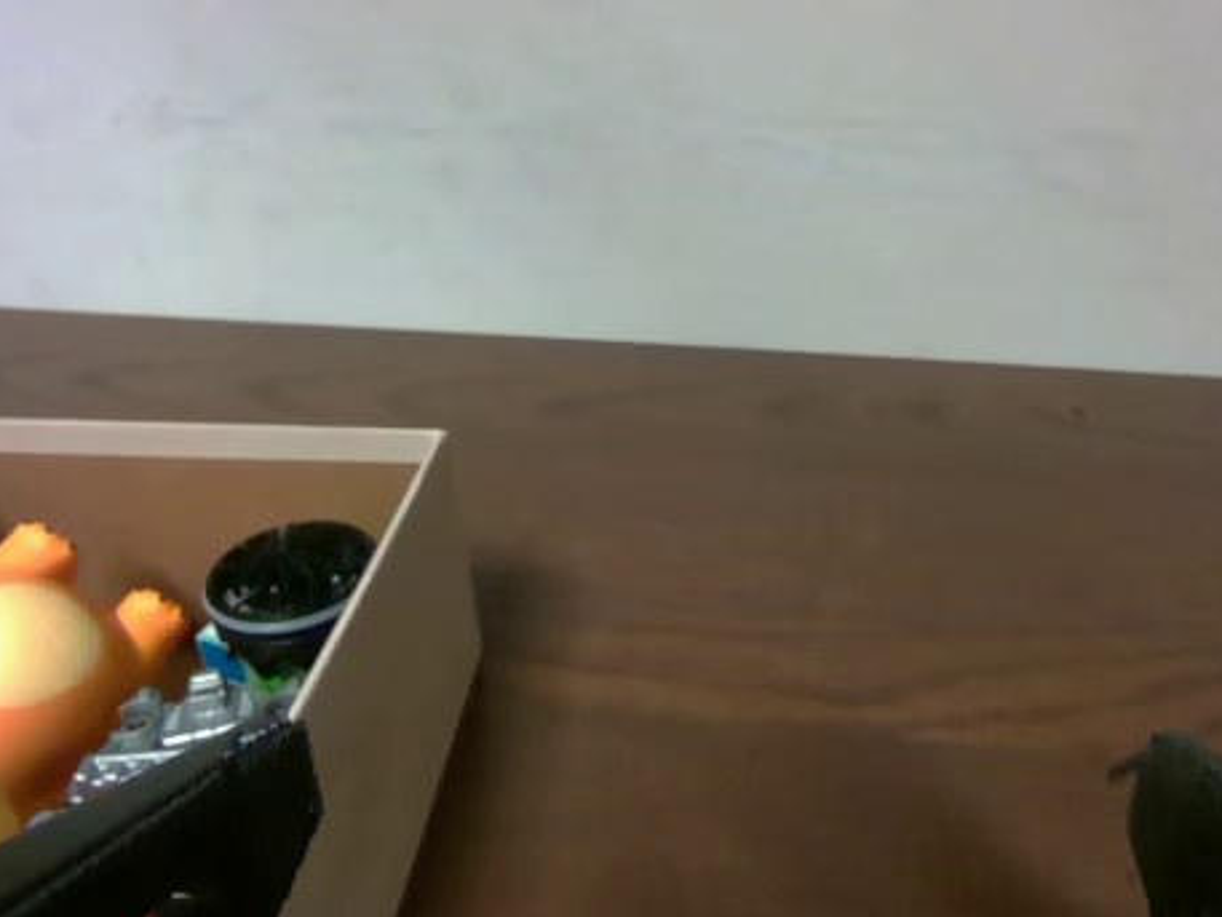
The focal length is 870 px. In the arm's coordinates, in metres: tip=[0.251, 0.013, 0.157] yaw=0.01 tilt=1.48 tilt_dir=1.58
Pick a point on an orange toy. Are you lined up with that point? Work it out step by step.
Orange toy: at (4, 677)
Going straight down, the gripper lands: below the image
Offset right in the image ≈ -0.201 m
Offset up in the image ≈ 0.115 m
Image right, in the arm's axes = (cos(yaw), sin(yaw)) = (cos(0.01), sin(0.01)) = (1.000, 0.010)
Image up, in the arm's axes = (-sin(yaw), cos(yaw)) = (-0.010, 1.000)
Move = offset right * image right + offset up * image up = -0.201 * (1.000, 0.010) + 0.115 * (-0.010, 1.000) = (-0.202, 0.113) m
Goal = tip + move = (0.251, 0.013) + (-0.202, 0.113) = (0.049, 0.126) m
Length of the move = sqrt((-0.202)^2 + 0.113^2) = 0.231 m
Lined up (within 0.02 m)? 0.231 >= 0.02, so no
